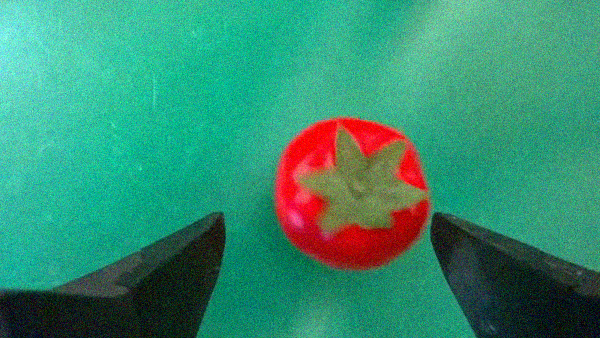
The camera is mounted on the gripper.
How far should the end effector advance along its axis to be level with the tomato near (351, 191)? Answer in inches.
0.4
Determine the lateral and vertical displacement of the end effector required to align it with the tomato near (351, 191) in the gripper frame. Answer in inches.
0.3 right, then 0.3 up
